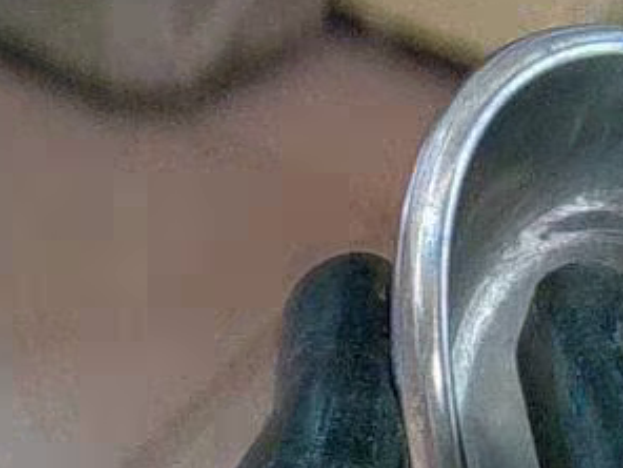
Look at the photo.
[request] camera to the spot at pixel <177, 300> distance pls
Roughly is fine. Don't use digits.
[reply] twenty-two centimetres
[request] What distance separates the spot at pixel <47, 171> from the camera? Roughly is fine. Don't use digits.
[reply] twenty-five centimetres
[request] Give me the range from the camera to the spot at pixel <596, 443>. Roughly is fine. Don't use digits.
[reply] seven centimetres
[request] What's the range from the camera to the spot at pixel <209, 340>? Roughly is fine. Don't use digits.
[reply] twenty-one centimetres
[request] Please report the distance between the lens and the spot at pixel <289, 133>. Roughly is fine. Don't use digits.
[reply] twenty-nine centimetres
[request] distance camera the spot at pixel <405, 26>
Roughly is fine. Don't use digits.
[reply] thirty-four centimetres
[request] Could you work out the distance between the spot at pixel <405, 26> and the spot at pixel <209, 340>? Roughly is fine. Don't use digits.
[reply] eighteen centimetres
